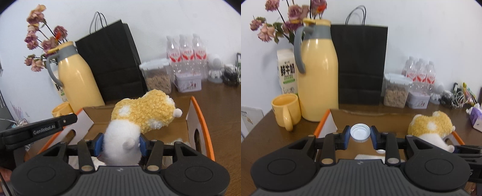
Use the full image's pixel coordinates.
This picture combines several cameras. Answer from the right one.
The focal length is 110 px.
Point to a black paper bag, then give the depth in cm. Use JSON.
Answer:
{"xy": [361, 64], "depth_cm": 41.7}

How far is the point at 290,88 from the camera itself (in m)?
0.381

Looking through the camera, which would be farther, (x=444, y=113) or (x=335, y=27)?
(x=335, y=27)

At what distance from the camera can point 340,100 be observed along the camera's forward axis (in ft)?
1.542

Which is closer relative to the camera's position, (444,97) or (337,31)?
(337,31)

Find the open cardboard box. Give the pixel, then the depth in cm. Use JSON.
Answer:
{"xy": [325, 120], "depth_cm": 24.3}

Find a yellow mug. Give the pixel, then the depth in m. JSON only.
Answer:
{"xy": [286, 109], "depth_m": 0.257}

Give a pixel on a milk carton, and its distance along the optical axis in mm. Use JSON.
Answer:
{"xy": [286, 70], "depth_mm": 344}

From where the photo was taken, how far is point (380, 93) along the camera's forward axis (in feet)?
1.512

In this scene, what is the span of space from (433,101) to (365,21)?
564 mm

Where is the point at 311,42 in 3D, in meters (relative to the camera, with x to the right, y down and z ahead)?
(-0.134, -0.160, 0.255)

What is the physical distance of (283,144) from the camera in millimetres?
227

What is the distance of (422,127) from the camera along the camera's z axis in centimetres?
16.9

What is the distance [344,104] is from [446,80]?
0.641m

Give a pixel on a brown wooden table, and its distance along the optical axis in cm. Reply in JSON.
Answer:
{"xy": [271, 135], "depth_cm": 24.3}

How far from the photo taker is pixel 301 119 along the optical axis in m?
0.339

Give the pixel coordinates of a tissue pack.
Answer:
(476, 117)

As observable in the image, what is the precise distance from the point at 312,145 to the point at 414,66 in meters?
0.565

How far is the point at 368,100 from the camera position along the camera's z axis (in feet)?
1.545

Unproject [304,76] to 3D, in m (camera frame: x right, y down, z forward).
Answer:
(-0.154, -0.066, 0.277)

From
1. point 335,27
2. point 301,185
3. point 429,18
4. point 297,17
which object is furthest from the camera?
point 429,18

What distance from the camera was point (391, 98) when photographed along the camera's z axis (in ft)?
1.499

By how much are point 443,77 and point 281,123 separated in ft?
2.736
